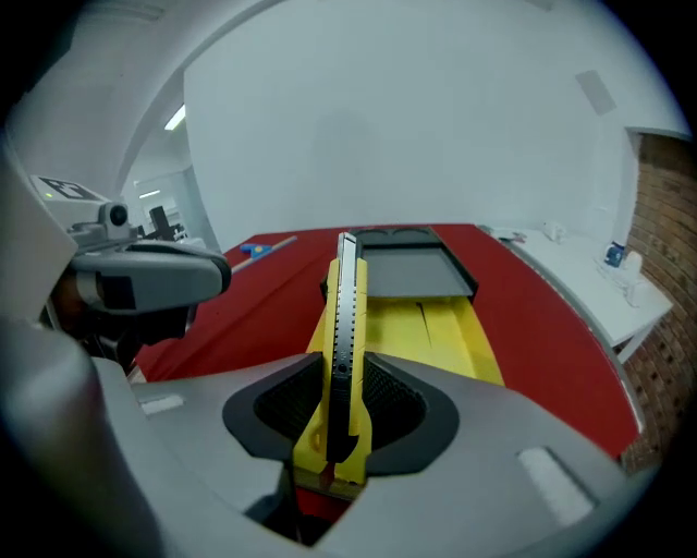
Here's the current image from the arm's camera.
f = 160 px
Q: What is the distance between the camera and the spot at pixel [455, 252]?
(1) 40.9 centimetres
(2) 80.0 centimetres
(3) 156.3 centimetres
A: 1
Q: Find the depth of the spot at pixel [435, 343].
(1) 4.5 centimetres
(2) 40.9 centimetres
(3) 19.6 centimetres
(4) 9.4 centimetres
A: 3
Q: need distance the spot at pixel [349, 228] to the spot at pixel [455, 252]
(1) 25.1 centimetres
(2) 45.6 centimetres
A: 2
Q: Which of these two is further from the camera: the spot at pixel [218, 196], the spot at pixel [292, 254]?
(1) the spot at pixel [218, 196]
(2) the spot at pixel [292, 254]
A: 1
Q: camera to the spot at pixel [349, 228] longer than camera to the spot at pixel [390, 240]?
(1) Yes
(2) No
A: 1
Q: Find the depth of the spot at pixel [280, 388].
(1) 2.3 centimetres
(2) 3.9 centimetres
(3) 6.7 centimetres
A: 3
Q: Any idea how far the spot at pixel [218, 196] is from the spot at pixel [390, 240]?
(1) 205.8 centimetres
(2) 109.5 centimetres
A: 2
